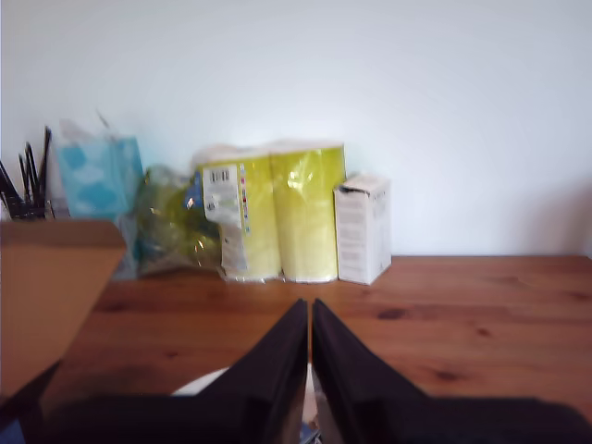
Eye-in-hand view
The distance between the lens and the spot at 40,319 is 13.4 in.
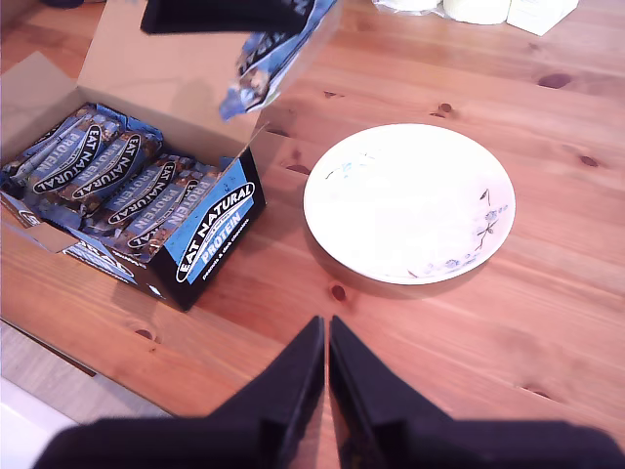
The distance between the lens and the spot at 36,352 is 16.5 in.
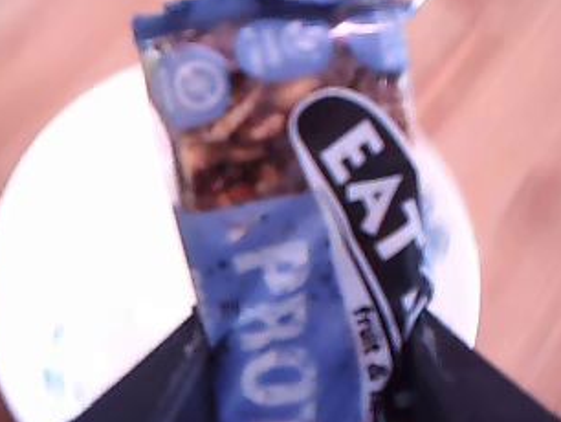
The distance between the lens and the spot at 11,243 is 12.9 in.
